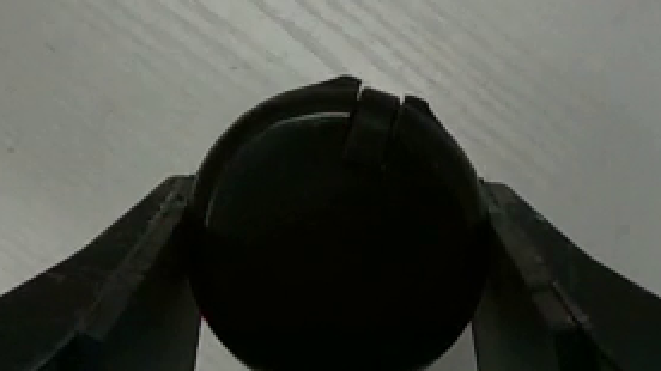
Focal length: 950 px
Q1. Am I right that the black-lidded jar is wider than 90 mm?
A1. No.

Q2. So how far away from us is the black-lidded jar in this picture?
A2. 123 mm.

